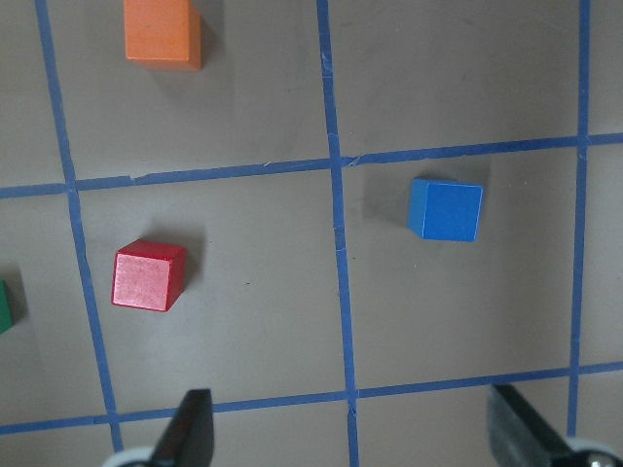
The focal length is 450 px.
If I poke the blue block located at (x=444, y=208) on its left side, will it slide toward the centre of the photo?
no
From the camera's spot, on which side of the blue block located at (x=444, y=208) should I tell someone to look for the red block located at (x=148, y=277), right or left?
left
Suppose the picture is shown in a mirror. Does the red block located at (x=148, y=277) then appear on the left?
no
